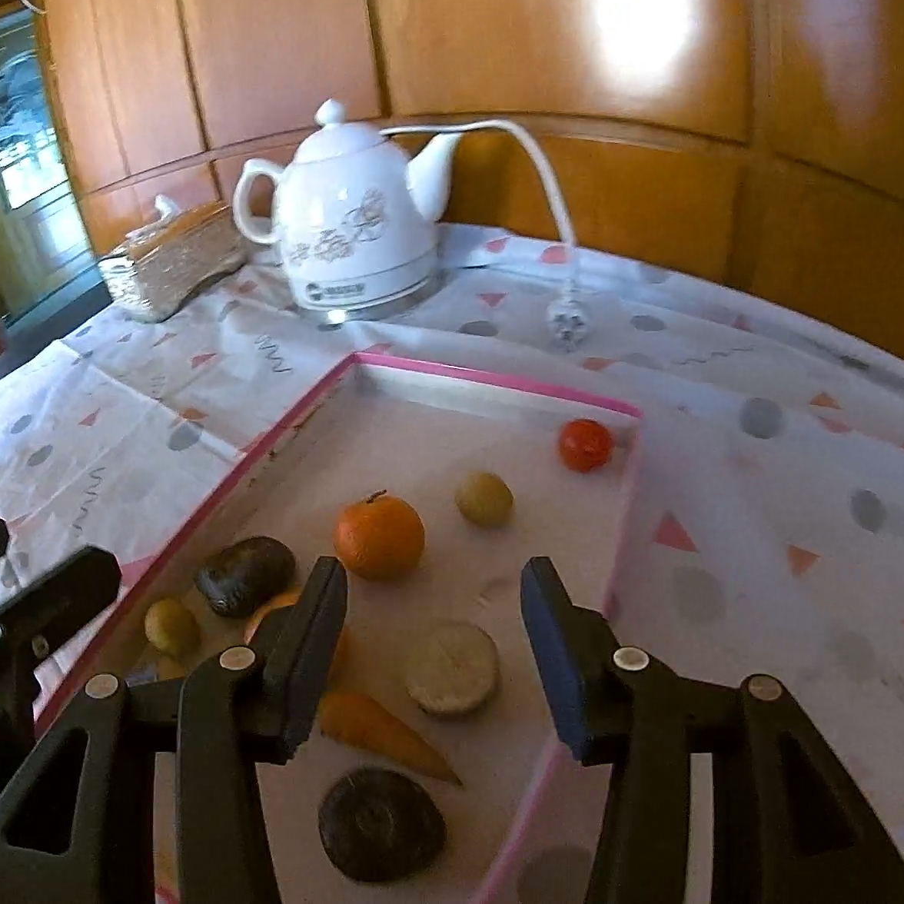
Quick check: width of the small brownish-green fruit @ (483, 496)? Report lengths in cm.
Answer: It measures about 2.9 centimeters.
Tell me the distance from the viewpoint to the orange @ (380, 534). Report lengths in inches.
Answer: Roughly 7.5 inches from the viewpoint.
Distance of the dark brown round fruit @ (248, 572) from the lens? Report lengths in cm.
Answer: Maybe 18.6 centimeters.
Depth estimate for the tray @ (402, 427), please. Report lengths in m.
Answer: The tray @ (402, 427) sits about 0.286 meters away.
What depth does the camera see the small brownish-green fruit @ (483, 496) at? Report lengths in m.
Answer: Maybe 0.220 meters.
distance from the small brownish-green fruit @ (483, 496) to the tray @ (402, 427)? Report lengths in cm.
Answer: 8.5 centimeters
